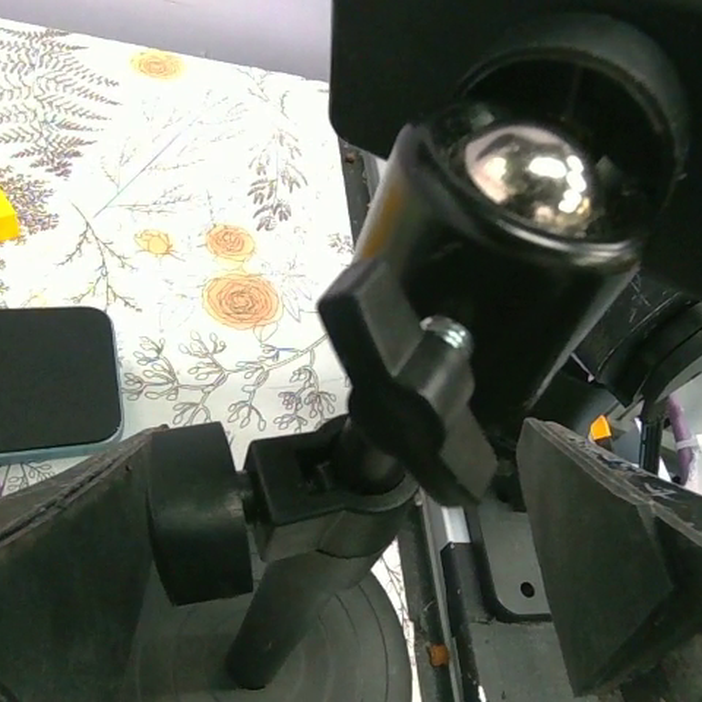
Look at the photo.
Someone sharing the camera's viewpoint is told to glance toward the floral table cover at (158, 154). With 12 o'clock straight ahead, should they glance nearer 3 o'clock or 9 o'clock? 9 o'clock
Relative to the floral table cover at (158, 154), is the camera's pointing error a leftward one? no
